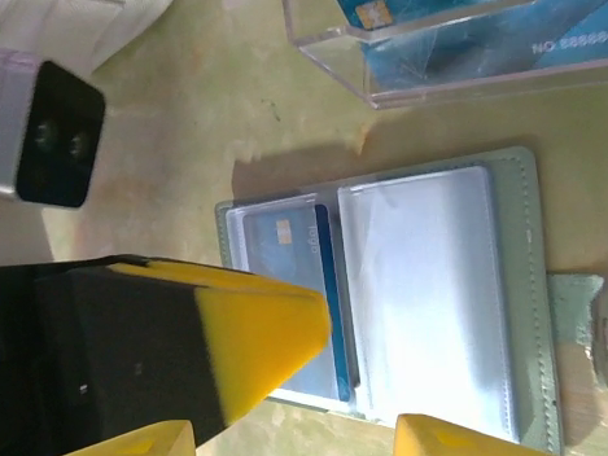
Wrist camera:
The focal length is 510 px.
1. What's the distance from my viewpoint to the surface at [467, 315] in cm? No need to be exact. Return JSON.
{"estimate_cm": 17}
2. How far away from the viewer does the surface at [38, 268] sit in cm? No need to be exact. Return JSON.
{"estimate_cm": 14}
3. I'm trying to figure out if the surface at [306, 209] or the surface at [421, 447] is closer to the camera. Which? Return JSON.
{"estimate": "surface at [421, 447]"}
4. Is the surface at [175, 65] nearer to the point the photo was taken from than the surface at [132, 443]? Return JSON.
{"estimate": false}
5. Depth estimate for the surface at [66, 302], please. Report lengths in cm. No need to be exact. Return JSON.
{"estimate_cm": 13}
